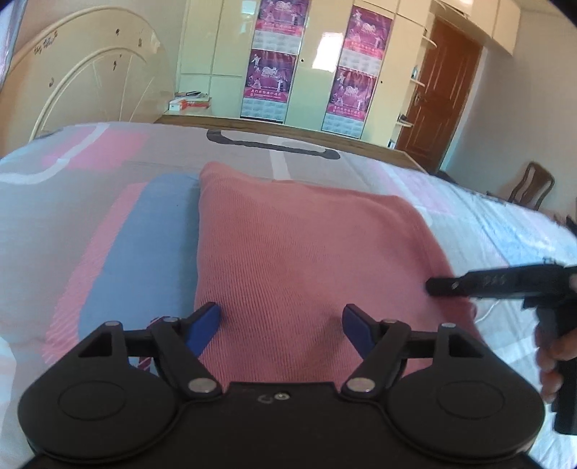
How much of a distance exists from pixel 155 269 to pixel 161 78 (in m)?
1.876

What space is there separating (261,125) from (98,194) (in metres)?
1.724

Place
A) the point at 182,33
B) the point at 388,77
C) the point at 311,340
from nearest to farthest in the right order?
the point at 311,340 < the point at 182,33 < the point at 388,77

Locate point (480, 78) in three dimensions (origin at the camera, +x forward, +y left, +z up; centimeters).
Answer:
(228.3, -260.7, 220.6)

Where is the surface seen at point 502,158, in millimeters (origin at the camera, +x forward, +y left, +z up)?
(2177, -2522, 996)

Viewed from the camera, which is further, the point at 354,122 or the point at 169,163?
the point at 354,122

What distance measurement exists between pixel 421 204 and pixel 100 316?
472mm

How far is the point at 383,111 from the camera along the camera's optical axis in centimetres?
225.9

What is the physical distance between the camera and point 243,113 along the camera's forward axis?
85.74 inches

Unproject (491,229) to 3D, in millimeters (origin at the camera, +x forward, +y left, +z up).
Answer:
(421, -421, 30)

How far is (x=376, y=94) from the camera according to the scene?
213.5 cm

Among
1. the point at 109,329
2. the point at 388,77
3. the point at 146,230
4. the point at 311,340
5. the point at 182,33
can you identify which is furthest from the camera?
the point at 388,77

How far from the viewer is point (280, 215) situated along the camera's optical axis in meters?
0.219

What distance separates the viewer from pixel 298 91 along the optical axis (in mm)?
2093

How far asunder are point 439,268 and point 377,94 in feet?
8.234

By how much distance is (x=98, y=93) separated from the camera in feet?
2.527

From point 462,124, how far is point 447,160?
0.594m

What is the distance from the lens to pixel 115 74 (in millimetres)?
846

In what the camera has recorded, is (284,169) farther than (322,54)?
No

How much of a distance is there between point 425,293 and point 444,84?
11.617 ft

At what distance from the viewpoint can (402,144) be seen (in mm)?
2976

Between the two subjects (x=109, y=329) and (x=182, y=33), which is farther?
(x=182, y=33)

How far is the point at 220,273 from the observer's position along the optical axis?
160 millimetres
